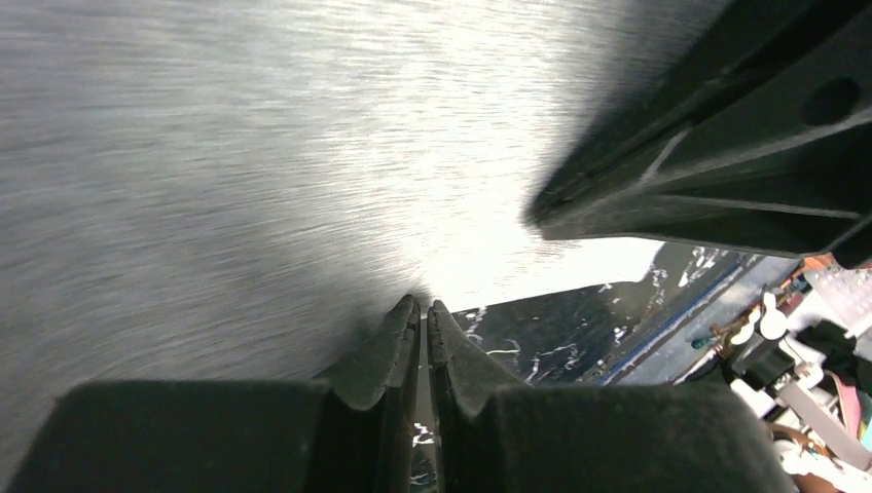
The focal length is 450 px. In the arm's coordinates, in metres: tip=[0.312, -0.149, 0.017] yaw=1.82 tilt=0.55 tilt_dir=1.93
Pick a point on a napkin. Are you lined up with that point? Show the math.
Napkin: at (206, 185)
Where the gripper would land: (420, 303)
Offset right in the picture ≈ -0.046 m
Offset up in the picture ≈ 0.070 m
Picture right, in the arm's axes = (cos(yaw), sin(yaw)) = (cos(1.82), sin(1.82)) = (-0.247, 0.969)
Picture up, in the arm's axes = (-sin(yaw), cos(yaw)) = (-0.969, -0.247)
Move = offset right × picture right + offset up × picture up = -0.046 × (-0.247, 0.969) + 0.070 × (-0.969, -0.247) = (-0.056, -0.062) m
New position = tip + move = (0.312, -0.149) + (-0.056, -0.062) = (0.256, -0.211) m
Length of the move = √((-0.056)² + (-0.062)²) = 0.084 m
Lined up (within 0.02 m)? 0.084 ≥ 0.02, so no
